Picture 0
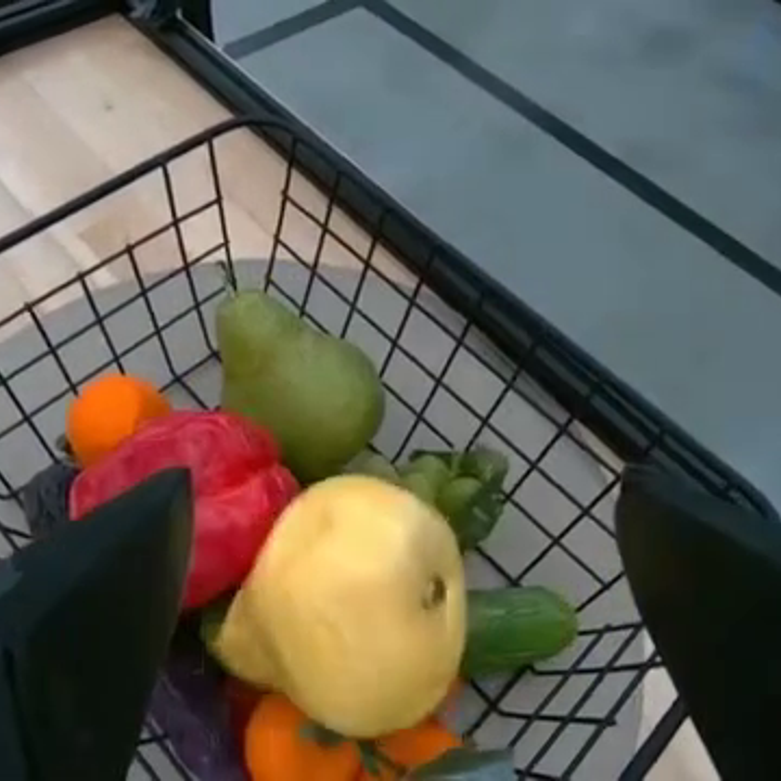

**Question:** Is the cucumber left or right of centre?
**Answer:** right

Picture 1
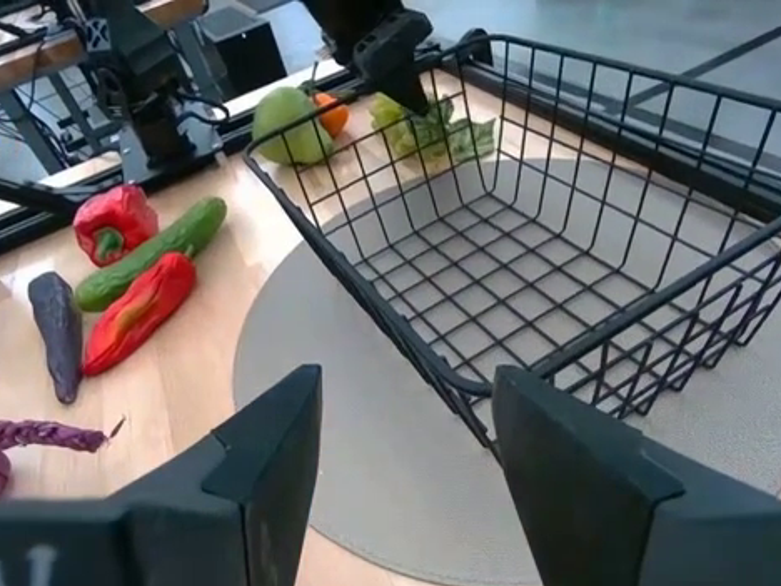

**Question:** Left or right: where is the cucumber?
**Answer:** left

